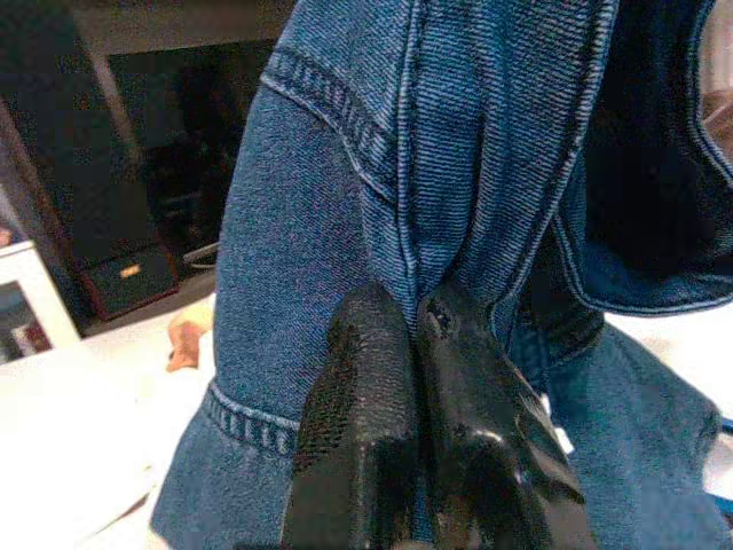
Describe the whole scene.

Two black gripper fingers reach up from the bottom of the view against a blue denim item with stitched seams, which fills much of the picture. Behind it are a bright white surface and, at the upper left, dark furniture with a black screen-like panel.

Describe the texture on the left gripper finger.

Fine bumps or ridges

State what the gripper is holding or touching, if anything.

The gripper appears to be pinching a blue denim item between its fingertips.

Would you say the denim at (345, 206) or the surface at (501, 29) is farther from the camera?

The denim at (345, 206).

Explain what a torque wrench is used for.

A torque wrench is used to tighten a bolt or nut to a specific torque.

